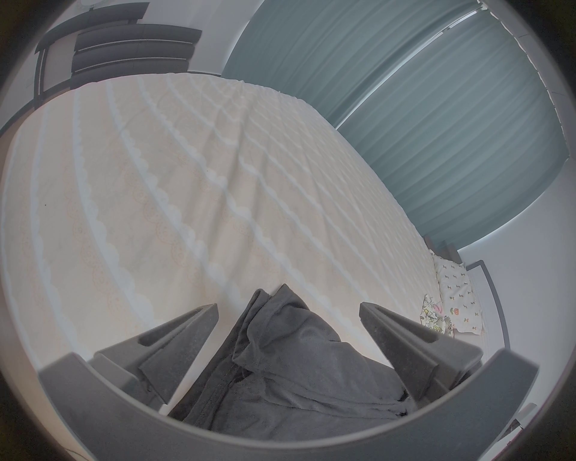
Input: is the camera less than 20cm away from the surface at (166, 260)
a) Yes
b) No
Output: a
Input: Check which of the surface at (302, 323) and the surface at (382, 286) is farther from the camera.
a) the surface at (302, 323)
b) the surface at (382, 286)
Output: b
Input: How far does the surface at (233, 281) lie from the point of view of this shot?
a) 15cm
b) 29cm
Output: a
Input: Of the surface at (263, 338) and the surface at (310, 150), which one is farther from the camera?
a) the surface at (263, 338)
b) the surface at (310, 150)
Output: b
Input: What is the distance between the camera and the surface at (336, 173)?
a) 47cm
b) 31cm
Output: a
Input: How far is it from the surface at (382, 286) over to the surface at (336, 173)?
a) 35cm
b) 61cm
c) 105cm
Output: a
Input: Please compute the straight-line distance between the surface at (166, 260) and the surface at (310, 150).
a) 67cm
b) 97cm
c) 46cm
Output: c
